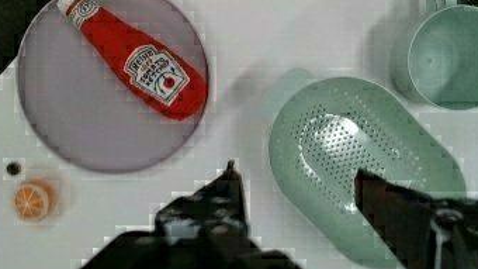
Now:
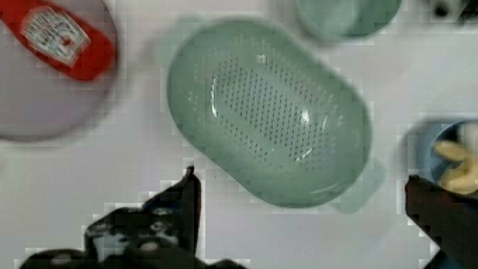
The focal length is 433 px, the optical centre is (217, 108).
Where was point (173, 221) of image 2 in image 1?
on the gripper
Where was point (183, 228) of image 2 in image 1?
on the gripper
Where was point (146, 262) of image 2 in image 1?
on the gripper
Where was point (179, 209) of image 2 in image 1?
on the gripper
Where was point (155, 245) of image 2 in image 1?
on the gripper
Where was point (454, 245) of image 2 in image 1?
on the gripper
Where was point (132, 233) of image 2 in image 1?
on the gripper
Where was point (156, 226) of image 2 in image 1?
on the gripper
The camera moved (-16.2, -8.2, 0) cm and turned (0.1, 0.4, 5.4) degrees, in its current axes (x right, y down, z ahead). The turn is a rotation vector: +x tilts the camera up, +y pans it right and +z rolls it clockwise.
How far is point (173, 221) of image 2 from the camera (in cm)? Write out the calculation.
In image 1: it moves with the camera, so can't triangulate
Depth ≈ 11.5 cm
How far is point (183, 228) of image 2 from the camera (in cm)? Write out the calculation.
In image 1: it moves with the camera, so can't triangulate
Depth ≈ 11.4 cm
